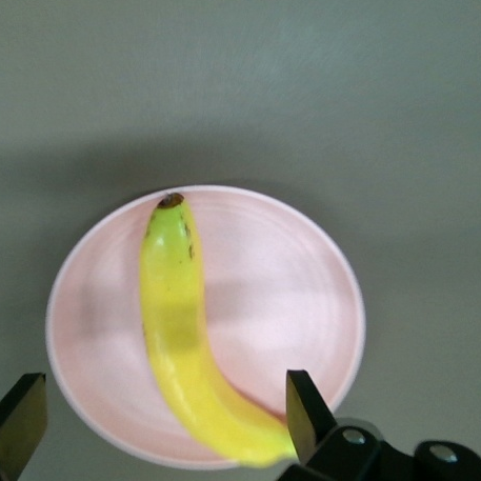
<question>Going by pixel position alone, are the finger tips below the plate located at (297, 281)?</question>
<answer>yes</answer>
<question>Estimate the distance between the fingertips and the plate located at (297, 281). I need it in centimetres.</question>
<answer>12.5 cm</answer>
